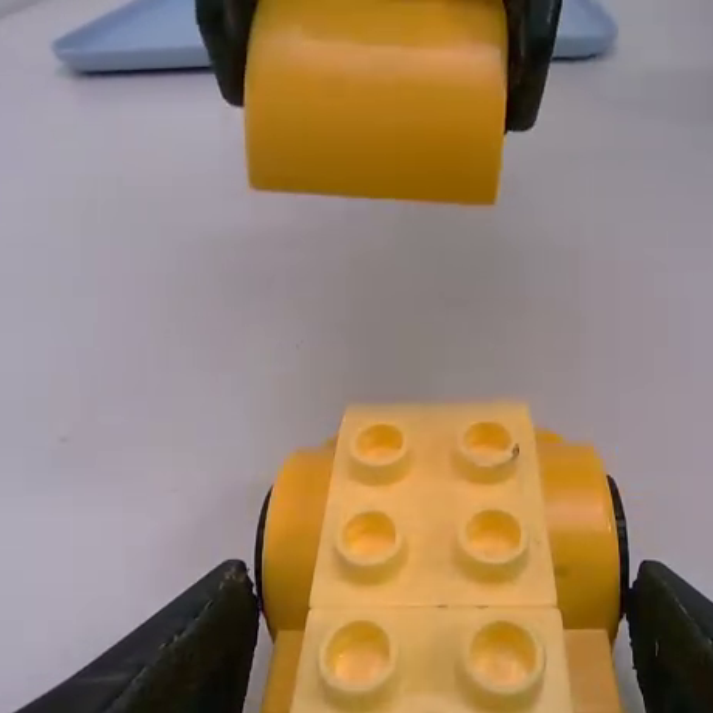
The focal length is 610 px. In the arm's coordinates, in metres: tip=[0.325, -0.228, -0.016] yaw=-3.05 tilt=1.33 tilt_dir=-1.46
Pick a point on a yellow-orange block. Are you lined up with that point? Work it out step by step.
Yellow-orange block: pixel (386, 675)
Going straight down, the gripper lands at: (436, 597)
Offset right in the picture ≈ -0.003 m
Offset up in the picture ≈ -0.022 m
Picture right, in the arm's axes = (cos(yaw), sin(yaw)) = (cos(-3.05), sin(-3.05)) = (-0.996, -0.091)
Picture up, in the arm's axes = (-sin(yaw), cos(yaw)) = (0.091, -0.996)
Move = offset right × picture right + offset up × picture up = -0.003 × (-0.996, -0.091) + (-0.022) × (0.091, -0.996) = (0.001, 0.022) m
New position = tip + move = (0.325, -0.228) + (0.001, 0.022) = (0.326, -0.206) m
Length of the move = √(0.001² + 0.022²) = 0.022 m
Lined up (within 0.02 m)? 0.022 ≥ 0.02, so no
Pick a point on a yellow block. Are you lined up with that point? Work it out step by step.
Yellow block: pixel (377, 96)
Going straight down, the gripper lands at: (436, 597)
Offset right in the picture ≈ 0.000 m
Offset up in the picture ≈ 0.022 m
Picture right, in the arm's axes = (cos(yaw), sin(yaw)) = (cos(-3.05), sin(-3.05)) = (-0.996, -0.091)
Picture up, in the arm's axes = (-sin(yaw), cos(yaw)) = (0.091, -0.996)
Move = offset right × picture right + offset up × picture up = 0.000 × (-0.996, -0.091) + 0.022 × (0.091, -0.996) = (0.002, -0.022) m
New position = tip + move = (0.325, -0.228) + (0.002, -0.022) = (0.327, -0.250) m
Length of the move = √(0.002² + (-0.022)²) = 0.022 m
Lined up (within 0.02 m)? 0.022 ≥ 0.02, so no
